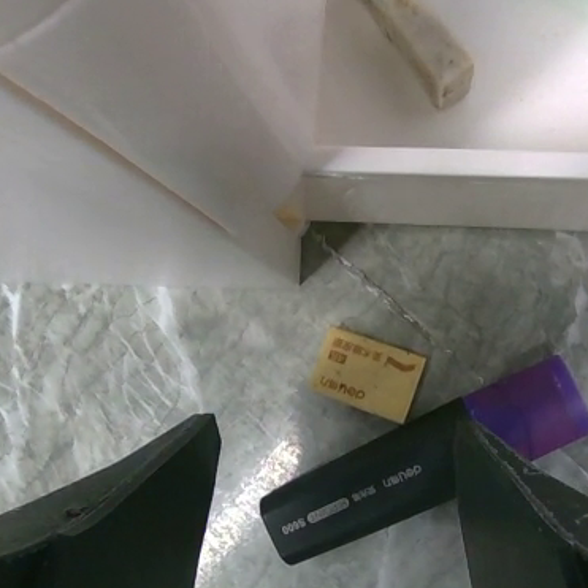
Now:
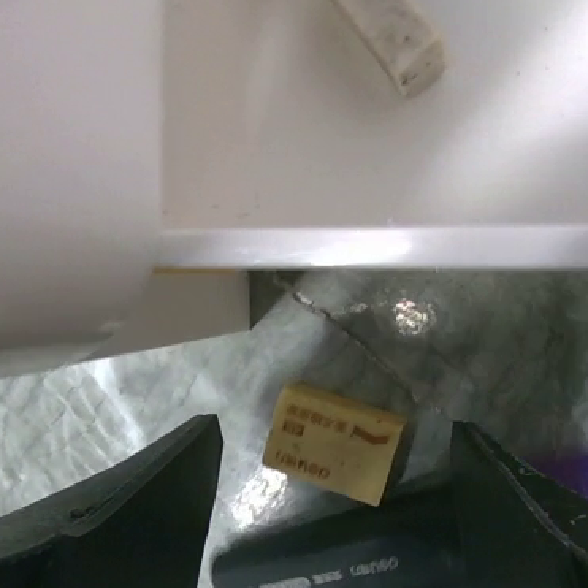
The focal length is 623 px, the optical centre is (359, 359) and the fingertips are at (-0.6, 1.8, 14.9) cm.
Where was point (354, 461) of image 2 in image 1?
[386, 384]
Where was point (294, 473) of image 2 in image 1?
[335, 395]
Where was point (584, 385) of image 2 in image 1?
[563, 335]
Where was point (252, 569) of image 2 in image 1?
[301, 500]
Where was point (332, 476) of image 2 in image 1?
[366, 397]
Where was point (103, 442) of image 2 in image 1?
[159, 380]
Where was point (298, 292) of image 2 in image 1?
[341, 256]
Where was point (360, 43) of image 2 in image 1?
[411, 70]
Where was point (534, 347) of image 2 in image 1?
[526, 305]
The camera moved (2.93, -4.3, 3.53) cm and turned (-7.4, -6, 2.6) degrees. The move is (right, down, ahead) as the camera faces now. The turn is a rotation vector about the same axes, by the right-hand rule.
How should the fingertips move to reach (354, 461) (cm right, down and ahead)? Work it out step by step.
Match in image 1: (386, 384)
Lens distortion: small
With the camera's turn undone = (386, 384) rotated by (7.4, 6, -2.6) degrees = (451, 300)
Disparity in y = 300 − 461 = -161 px
Pixels from centre = 300 − 359 = -59 px
Depth = (focal length × move down − pixels from centre × move ahead) ÷ disparity = (623 × (-4.3) − (-59) × 3.53) ÷ (-161) = (-2678.9 − (-208.27)) ÷ (-161) = -2470.63 ÷ (-161) = 15.3 cm
Right of the camera = (x − centre x) × depth ÷ focal length = (354 − 359) × 15.3 ÷ 623 = -0.1 cm
Down from the camera = (y − centre y) × depth ÷ focal length = (461 − 359) × 15.3 ÷ 623 = 2.5 cm
From the fingertips = (right, down, depth) − fingertips = (-0.1, 2.5, 15.3) − (-0.6, 1.8, 14.9) = (0.5, 0.7, 0.4) cm
If I closed now, would that point be between the fingertips? yes
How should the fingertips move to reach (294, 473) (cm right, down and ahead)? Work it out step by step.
Match in image 1: (335, 395)
Lens distortion: small
With the camera's turn undone = (335, 395) rotated by (7.4, 6, -2.6) degrees = (400, 314)
Disparity in y = 314 − 473 = -159 px
Pixels from centre = 314 − 359 = -45 px
Depth = (focal length × move down − pixels from centre × move ahead) ÷ disparity = (623 × (-4.3) − (-45) × 3.53) ÷ (-159) = (-2678.9 − (-158.85)) ÷ (-159) = -2520.05 ÷ (-159) = 15.8 cm
Right of the camera = (x − centre x) × depth ÷ focal length = (294 − 359) × 15.8 ÷ 623 = -1.6 cm
Down from the camera = (y − centre y) × depth ÷ focal length = (473 − 359) × 15.8 ÷ 623 = 2.9 cm
From the fingertips = (right, down, depth) − fingertips = (-1.6, 2.9, 15.8) − (-0.6, 1.8, 14.9) = (-1.0, 1.1, 0.9) cm
If I closed now, would that point be between the fingertips? maybe
